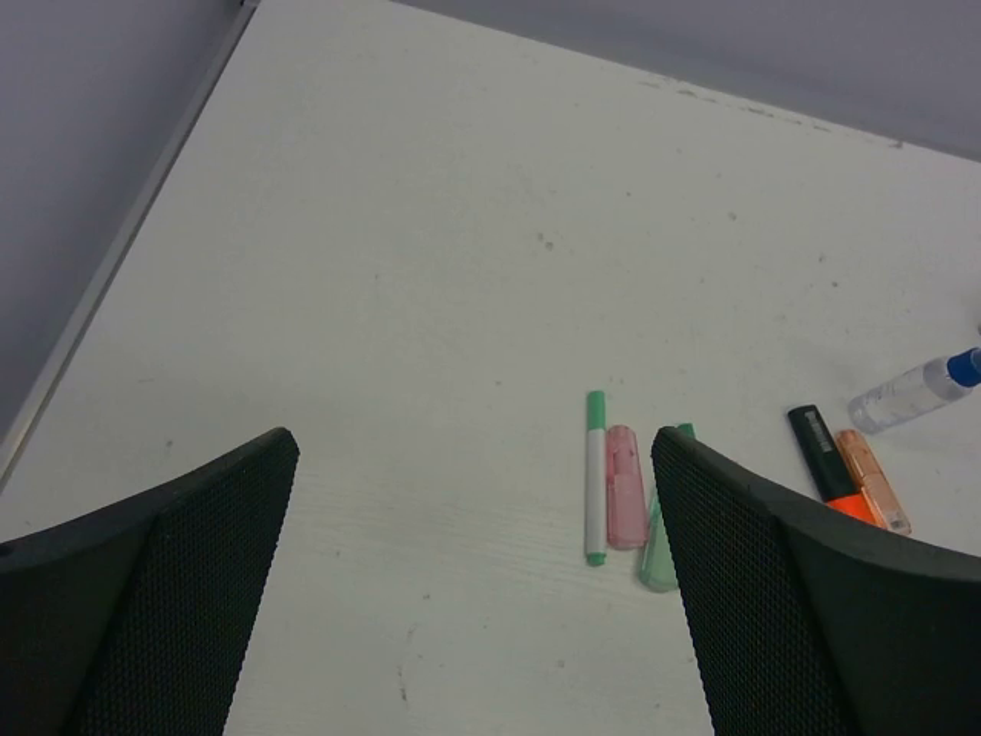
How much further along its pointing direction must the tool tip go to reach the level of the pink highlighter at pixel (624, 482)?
Roughly 13.6 cm.

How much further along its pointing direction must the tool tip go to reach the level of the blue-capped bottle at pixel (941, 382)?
Roughly 17.8 cm.

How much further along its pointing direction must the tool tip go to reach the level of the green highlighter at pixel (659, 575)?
Roughly 7.9 cm.

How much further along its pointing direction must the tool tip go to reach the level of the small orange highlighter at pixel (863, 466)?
Roughly 16.2 cm.

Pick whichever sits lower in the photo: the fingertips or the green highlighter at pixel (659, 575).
The green highlighter at pixel (659, 575).

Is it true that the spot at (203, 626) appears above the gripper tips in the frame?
No.

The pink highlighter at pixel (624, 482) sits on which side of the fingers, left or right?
Right.

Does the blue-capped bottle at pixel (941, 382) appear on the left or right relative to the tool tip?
Right.

